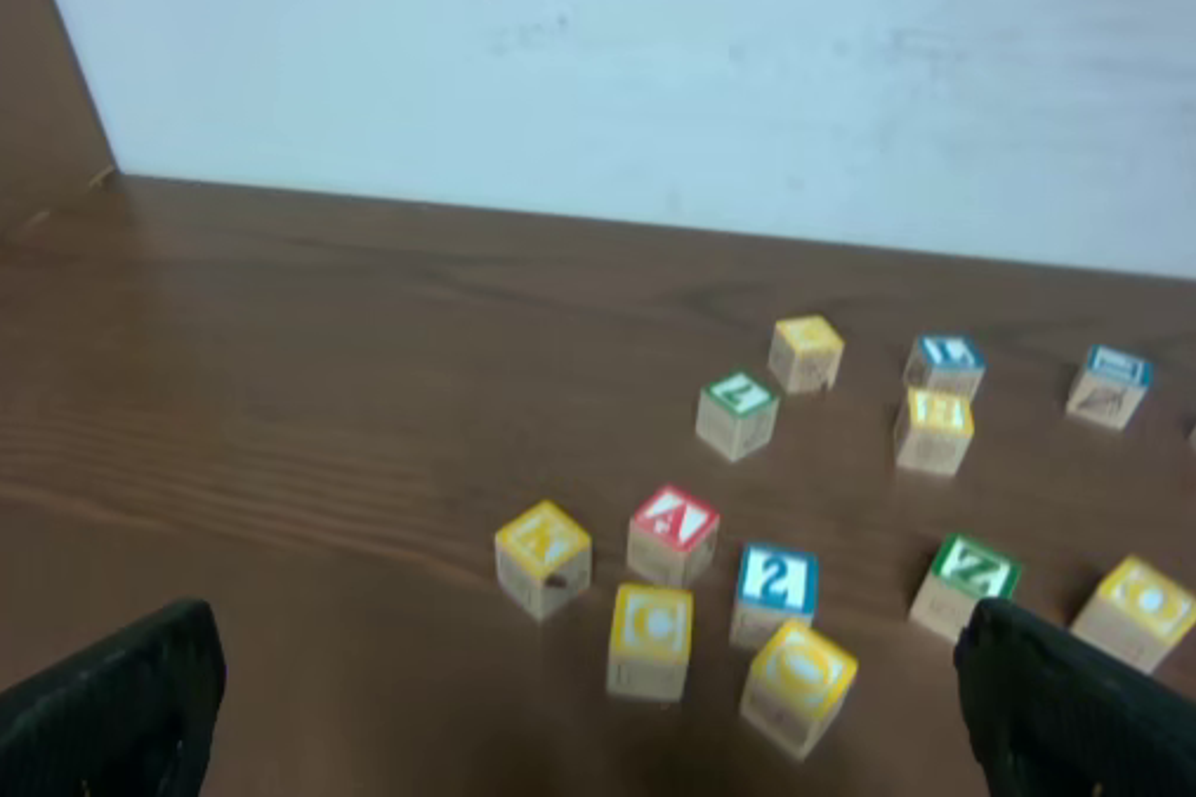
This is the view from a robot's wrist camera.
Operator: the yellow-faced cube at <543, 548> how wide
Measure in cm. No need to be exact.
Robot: Around 4cm.
